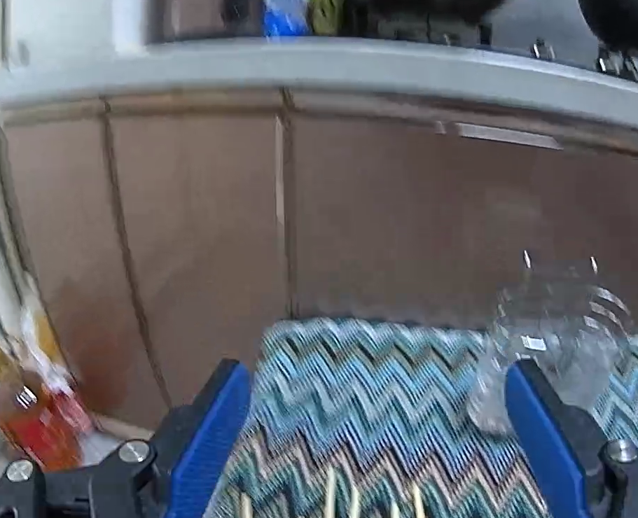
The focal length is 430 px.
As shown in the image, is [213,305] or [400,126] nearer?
[400,126]

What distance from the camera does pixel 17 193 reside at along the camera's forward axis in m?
0.601

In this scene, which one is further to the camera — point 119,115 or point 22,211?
point 22,211

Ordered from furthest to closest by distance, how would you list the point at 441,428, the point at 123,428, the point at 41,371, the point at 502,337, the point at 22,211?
the point at 123,428, the point at 41,371, the point at 22,211, the point at 441,428, the point at 502,337

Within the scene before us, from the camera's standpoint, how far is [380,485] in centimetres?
33.6

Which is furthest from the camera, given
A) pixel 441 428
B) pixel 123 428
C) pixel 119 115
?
pixel 123 428

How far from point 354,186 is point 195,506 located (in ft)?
1.372

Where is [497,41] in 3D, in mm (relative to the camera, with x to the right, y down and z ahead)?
(391, -497, 825)

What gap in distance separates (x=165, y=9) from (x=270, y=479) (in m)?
0.553

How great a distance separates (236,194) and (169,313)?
238 mm

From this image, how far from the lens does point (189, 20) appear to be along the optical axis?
462 mm

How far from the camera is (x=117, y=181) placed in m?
0.539

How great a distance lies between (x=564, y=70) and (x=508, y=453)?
1.269 ft

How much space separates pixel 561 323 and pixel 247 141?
38.0 cm

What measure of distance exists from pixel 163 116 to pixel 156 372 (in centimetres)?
44.4

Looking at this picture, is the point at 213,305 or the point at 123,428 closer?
the point at 213,305

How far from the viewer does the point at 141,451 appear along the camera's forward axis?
0.079 meters

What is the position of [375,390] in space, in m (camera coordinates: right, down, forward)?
(0.058, 0.140, 0.439)

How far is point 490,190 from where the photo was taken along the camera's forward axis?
0.434 meters

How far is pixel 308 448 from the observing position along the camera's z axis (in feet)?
1.223

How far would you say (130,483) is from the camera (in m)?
0.070

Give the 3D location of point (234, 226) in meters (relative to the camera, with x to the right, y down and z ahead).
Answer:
(-0.105, -0.040, 0.528)

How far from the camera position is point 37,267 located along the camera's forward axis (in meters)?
0.668
